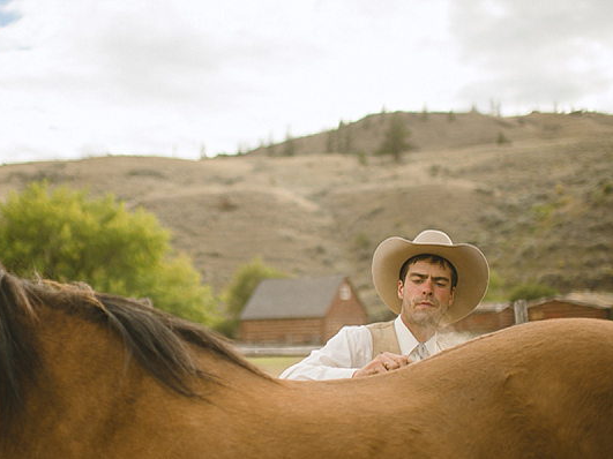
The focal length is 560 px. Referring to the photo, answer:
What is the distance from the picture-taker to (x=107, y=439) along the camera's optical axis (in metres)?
1.68

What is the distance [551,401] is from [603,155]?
220 ft

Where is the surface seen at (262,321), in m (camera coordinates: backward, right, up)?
(-44.69, -3.51, -7.37)

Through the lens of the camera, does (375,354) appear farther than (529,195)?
No

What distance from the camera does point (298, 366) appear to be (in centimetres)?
271

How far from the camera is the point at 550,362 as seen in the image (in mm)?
1874

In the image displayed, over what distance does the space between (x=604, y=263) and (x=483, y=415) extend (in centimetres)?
4127

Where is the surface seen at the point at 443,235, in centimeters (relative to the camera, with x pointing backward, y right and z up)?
(-317, 79, -4)

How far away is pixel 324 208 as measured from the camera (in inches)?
3143

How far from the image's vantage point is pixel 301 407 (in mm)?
1745

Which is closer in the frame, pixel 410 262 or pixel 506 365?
pixel 506 365

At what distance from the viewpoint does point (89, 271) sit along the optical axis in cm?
3019

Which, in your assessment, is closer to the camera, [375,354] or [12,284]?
[12,284]

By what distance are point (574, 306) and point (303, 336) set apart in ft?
75.3

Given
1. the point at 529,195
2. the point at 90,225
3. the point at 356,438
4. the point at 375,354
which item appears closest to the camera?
the point at 356,438

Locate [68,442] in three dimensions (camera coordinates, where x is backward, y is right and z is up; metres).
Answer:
(-1.67, -0.71, -0.64)

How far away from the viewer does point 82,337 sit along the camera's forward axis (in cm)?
186

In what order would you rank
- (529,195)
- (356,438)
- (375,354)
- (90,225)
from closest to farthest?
(356,438), (375,354), (90,225), (529,195)

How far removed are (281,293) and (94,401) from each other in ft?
147

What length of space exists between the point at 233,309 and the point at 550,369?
48848 millimetres

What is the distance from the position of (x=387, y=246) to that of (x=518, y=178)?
70603 mm

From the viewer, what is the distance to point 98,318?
6.29 feet

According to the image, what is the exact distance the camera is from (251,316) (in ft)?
146
